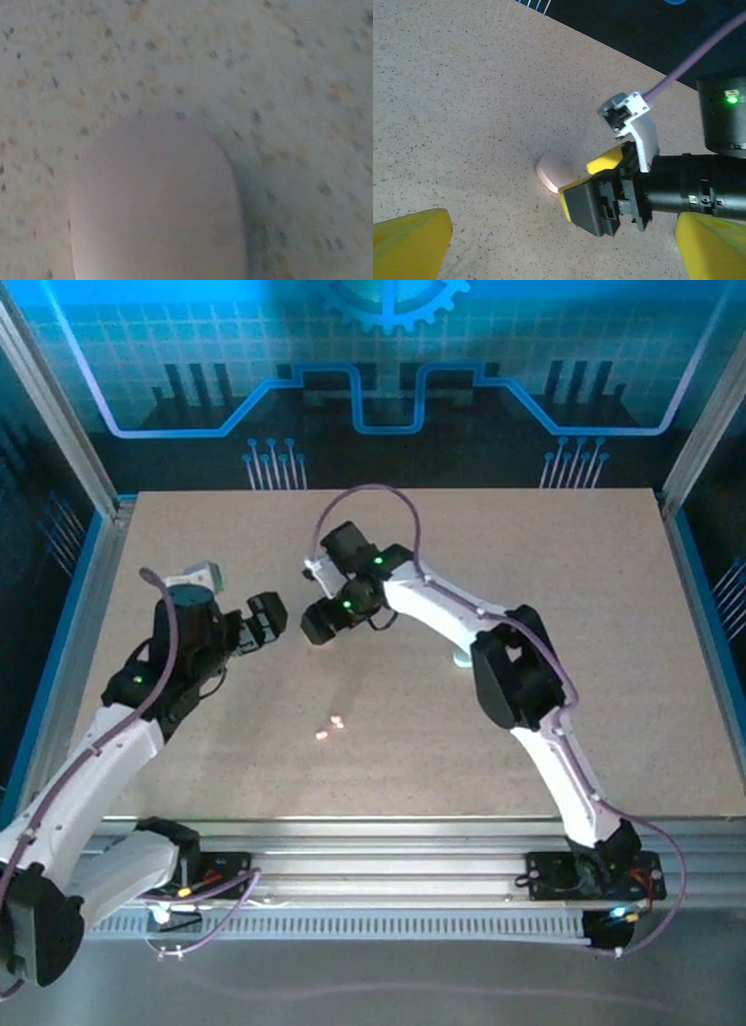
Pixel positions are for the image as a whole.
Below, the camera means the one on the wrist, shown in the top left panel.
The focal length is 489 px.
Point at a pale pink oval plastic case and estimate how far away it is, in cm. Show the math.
Pixel: (157, 241)
Edge pixels: (72, 255), (244, 231)
Size in pixels = sqrt((244 - 72)**2 + (255 - 231)**2) = 174 px
Actual size ~ 4.0 cm
Distance = focal length * actual size / size in pixels = 489 * 4.0 / 174 = 11.2 cm
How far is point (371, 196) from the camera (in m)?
0.123
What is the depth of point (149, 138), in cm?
11.2
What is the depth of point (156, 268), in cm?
11.1
